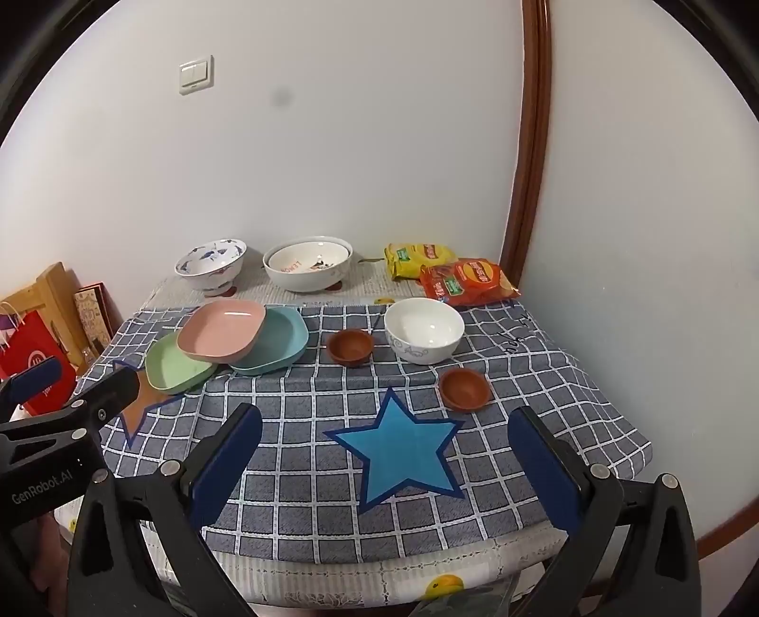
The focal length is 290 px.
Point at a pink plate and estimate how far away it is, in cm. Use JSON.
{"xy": [222, 331], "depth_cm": 43.7}
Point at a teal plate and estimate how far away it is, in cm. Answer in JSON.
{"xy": [280, 343], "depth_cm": 46.6}
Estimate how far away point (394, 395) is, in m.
0.39
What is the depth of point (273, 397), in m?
0.37
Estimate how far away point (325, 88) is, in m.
0.48
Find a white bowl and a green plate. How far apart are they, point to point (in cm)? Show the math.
White bowl: at (422, 328), depth ≈ 48.0 cm
Green plate: at (172, 373), depth ≈ 39.1 cm
Gap across the image ≈ 42.6 cm
Depth gap = 48.0 - 39.1 = 8.9 cm
Total distance = √(gap across the image² + depth gap²) = √(42.6² + 8.9²) = 43.5 cm
